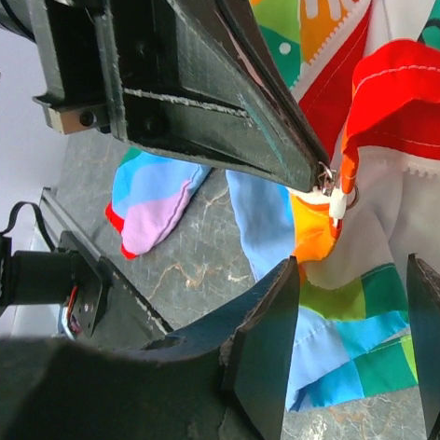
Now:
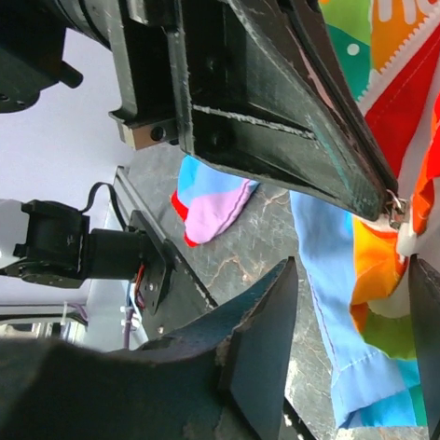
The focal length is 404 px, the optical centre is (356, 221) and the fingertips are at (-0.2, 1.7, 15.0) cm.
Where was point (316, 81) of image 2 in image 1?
[246, 61]
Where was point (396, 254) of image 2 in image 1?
[330, 219]
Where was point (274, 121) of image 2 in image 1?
[207, 102]
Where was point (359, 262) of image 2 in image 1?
[300, 241]
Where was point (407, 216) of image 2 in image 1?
[338, 183]
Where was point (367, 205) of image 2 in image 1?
[301, 176]
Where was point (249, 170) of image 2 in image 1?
[184, 152]
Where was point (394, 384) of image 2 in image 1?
[339, 356]
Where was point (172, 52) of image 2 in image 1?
[100, 36]
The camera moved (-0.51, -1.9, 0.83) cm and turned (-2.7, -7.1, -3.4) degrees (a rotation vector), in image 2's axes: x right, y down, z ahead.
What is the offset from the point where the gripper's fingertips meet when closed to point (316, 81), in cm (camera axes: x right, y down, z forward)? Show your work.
In image 1: (246, 61)
Lens distortion: small
Corrected for the turn = (246, 61) rotated by (2.7, 7.1, 3.4) degrees = (307, 38)
Shift in y = 38 - 81 = -43 px
Pixels from centre = 38 - 221 = -183 px
Depth = (focal length * move down - pixels from centre * move ahead) / shift = (404 * (-1.9) - (-183) * 0.83) / (-43) = (-767.6 - (-151.89)) / (-43) = -615.71 / (-43) = 14.3 cm
Right of the camera = (x - centre x) * depth / focal length = (316 - 356) * 14.3 / 404 = -1.4 cm
Down from the camera = (y - centre y) * depth / focal length = (81 - 221) * 14.3 / 404 = -5.0 cm
From the fingertips = (right, down, depth) - fingertips = (-1.4, -5.0, 14.3) - (-0.2, 1.7, 15.0) = (-1.2, -6.7, -0.7) cm
Between the fingers? no
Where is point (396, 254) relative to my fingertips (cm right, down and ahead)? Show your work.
In image 1: (330, 219)
Lens distortion: small
Corrected for the turn = (330, 219) rotated by (2.7, 7.1, 3.4) degrees = (381, 200)
Shift in y = 200 - 254 = -54 px
Pixels from centre = 200 - 221 = -21 px
Depth = (focal length * move down - pixels from centre * move ahead) / shift = (404 * (-1.9) - (-21) * 0.83) / (-54) = (-767.6 - (-17.43)) / (-54) = -750.17 / (-54) = 13.9 cm
Right of the camera = (x - centre x) * depth / focal length = (396 - 356) * 13.9 / 404 = 1.4 cm
Down from the camera = (y - centre y) * depth / focal length = (254 - 221) * 13.9 / 404 = 1.1 cm
From the fingertips = (right, down, depth) - fingertips = (1.4, 1.1, 13.9) - (-0.2, 1.7, 15.0) = (1.6, -0.6, -1.1) cm
Between the fingers? maybe
